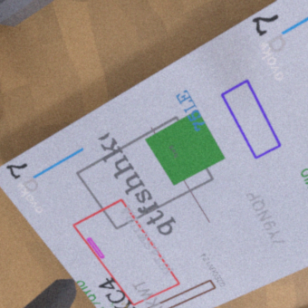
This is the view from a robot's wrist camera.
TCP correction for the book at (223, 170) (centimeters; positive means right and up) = 0.8, 1.5
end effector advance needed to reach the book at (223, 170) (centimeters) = 8.2
